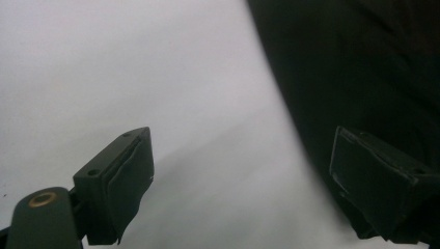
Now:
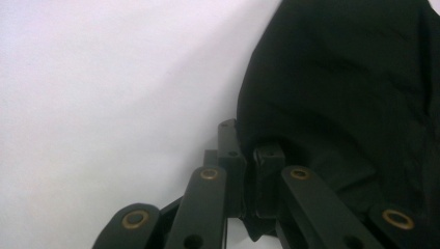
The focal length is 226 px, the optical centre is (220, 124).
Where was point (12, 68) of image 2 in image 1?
[52, 46]
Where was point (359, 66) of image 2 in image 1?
[331, 26]
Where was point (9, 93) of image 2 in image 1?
[49, 62]
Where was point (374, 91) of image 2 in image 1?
[351, 44]
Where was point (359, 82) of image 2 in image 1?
[334, 38]
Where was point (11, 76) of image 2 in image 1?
[51, 51]
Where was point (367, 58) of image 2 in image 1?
[337, 19]
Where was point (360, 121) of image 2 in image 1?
[344, 69]
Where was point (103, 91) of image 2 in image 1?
[116, 57]
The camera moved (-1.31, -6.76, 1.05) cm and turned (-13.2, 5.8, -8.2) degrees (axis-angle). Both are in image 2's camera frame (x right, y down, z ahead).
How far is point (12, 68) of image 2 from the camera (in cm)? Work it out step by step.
In image 1: (52, 46)
Lens distortion: small
With the camera's turn undone = (52, 46) rotated by (13.2, -5.8, 8.2) degrees = (6, -62)
Shift in y = -62 − 68 = -130 px
Pixels from centre = -62 − 124 = -186 px
Depth = (focal length × move down − pixels from centre × move ahead) ÷ shift = (226 × (-6.76) − (-186) × 1.05) ÷ (-130) = (-1527.76 − (-195.3)) ÷ (-130) = -1332.46 ÷ (-130) = 10.2 cm
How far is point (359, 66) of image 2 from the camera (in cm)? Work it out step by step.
In image 1: (331, 26)
Lens distortion: small
With the camera's turn undone = (331, 26) rotated by (13.2, -5.8, 8.2) degrees = (333, -19)
Shift in y = -19 − 66 = -85 px
Pixels from centre = -19 − 124 = -143 px
Depth = (focal length × move down − pixels from centre × move ahead) ÷ shift = (226 × (-6.76) − (-143) × 1.05) ÷ (-85) = (-1527.76 − (-150.15)) ÷ (-85) = -1377.61 ÷ (-85) = 16.2 cm
